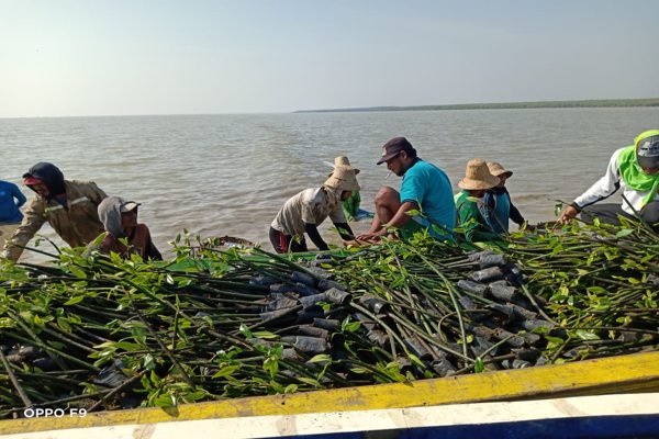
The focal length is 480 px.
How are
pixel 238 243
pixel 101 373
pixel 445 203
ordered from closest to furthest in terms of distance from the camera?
pixel 101 373, pixel 445 203, pixel 238 243

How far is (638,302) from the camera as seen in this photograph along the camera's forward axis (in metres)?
2.11

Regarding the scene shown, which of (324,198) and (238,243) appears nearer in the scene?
(324,198)

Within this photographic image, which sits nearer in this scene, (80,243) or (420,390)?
(420,390)

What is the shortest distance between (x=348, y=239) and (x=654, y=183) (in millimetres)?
2541

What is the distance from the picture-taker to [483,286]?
233cm

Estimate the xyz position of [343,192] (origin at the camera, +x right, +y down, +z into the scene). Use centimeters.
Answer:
(14, -26, 473)

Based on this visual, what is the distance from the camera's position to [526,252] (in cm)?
275

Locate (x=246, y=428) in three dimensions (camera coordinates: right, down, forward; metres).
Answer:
(-0.24, 0.60, 1.38)

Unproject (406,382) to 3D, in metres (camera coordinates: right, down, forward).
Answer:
(0.27, 0.58, 1.70)

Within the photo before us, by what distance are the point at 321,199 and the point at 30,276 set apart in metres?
2.67

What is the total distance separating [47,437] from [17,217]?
887 cm

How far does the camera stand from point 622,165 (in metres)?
4.03

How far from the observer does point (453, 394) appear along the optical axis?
1.62m

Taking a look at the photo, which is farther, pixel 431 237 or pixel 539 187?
pixel 539 187

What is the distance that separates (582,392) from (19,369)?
204 cm

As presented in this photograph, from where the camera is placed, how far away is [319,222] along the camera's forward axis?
4.83 meters

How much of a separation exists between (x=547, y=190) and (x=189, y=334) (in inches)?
451

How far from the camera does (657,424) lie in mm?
1388

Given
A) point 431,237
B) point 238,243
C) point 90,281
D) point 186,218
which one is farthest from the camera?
point 186,218

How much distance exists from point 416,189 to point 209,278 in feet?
6.91

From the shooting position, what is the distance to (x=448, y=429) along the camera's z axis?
4.53 feet

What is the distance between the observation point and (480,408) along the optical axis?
4.77ft
